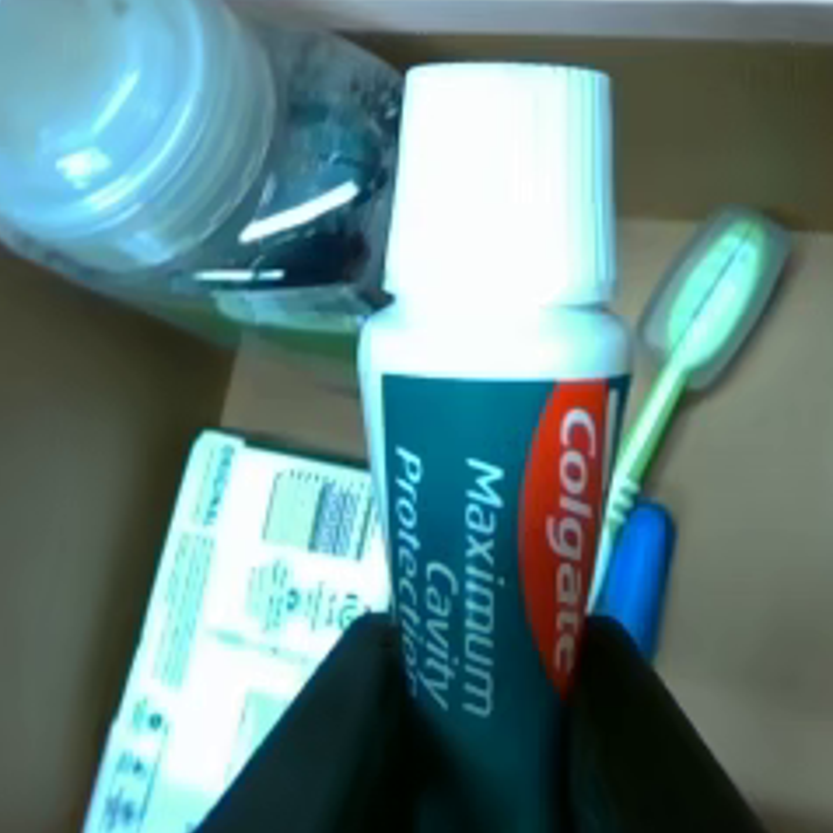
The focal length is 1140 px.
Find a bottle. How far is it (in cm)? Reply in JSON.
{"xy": [495, 348], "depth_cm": 7.6}
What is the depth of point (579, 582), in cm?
8.2
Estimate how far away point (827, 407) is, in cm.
23.1
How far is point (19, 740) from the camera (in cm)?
21.5
